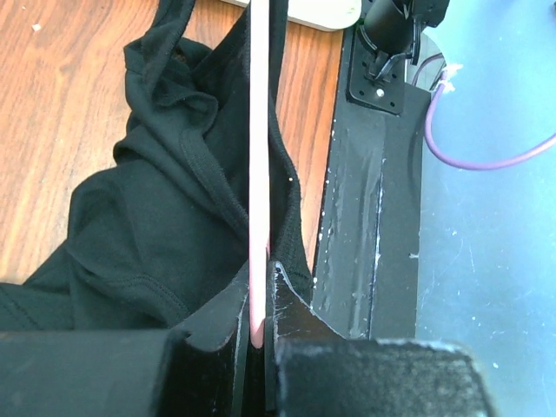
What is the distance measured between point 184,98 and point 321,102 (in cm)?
16.0

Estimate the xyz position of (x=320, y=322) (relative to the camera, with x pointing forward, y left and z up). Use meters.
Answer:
(0.078, -0.008, -0.026)

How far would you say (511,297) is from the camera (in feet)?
1.219

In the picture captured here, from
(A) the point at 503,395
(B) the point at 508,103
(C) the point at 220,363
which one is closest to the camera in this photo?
(C) the point at 220,363

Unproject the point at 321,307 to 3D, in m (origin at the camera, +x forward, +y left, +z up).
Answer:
(0.305, -0.034, -0.087)

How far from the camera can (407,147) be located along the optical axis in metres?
0.382

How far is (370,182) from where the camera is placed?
1.165 feet

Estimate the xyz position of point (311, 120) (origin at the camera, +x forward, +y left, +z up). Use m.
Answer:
(0.357, -0.029, 0.096)

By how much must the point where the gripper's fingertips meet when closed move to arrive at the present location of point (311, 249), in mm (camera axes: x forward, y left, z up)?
(169, -34, -12)

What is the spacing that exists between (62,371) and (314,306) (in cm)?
28.6

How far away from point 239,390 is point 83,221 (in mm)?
213

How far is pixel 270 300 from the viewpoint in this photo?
96 mm

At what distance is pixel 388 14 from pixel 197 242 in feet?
1.017

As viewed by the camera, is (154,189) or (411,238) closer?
(154,189)

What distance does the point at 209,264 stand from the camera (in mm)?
229

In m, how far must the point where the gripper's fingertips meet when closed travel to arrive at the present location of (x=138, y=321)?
0.122

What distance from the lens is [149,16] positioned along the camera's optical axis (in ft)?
1.072

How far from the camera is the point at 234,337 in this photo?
0.234 feet

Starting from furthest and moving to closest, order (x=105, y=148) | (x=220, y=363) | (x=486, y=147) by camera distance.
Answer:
(x=486, y=147), (x=105, y=148), (x=220, y=363)

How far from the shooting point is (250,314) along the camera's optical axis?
89mm

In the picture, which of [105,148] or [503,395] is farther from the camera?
[503,395]

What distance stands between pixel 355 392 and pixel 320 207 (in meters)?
0.305

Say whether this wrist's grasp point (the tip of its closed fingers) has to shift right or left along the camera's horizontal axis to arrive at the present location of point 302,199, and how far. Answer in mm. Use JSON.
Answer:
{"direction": "right", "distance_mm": 27}

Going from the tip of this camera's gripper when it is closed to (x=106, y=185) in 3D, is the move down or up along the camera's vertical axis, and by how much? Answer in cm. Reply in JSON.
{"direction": "up", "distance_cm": 4.2}

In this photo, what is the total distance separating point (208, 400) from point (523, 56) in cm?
63.4

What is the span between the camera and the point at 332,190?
341 mm
